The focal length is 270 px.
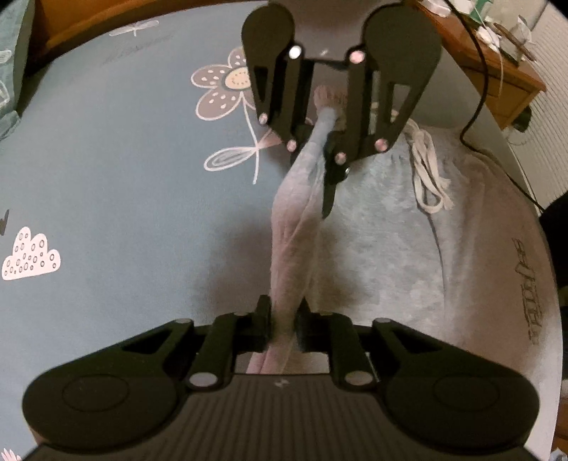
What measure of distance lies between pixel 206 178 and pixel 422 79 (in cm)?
20.7

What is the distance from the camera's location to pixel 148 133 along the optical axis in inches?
10.47

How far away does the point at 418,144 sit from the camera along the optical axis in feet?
0.790

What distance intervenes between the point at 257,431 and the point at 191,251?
203 millimetres

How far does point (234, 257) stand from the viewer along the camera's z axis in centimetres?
22.3

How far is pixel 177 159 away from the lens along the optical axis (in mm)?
255

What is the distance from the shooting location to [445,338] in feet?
0.670

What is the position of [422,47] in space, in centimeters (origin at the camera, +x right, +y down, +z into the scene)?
(7.6, -10.4, 10.1)

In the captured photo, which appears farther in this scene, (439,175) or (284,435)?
(439,175)

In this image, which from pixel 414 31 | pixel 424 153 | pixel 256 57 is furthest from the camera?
pixel 424 153

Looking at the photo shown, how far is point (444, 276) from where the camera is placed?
0.222 metres

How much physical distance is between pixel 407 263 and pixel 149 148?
295mm

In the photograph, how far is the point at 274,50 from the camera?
15.1 cm

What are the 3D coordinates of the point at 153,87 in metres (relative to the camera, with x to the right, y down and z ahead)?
(-0.181, -0.209, 0.292)

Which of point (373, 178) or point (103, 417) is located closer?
point (103, 417)

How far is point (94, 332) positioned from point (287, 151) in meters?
0.266

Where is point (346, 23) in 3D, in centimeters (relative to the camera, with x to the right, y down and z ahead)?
(3.8, -12.9, 11.7)

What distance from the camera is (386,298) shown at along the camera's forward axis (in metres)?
0.217

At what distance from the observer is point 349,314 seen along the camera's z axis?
0.212m

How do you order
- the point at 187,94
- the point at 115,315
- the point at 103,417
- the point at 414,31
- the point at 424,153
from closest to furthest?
the point at 103,417
the point at 414,31
the point at 115,315
the point at 424,153
the point at 187,94

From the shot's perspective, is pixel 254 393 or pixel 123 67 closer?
pixel 254 393

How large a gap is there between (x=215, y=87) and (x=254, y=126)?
91 mm

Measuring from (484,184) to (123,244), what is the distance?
1.361 feet
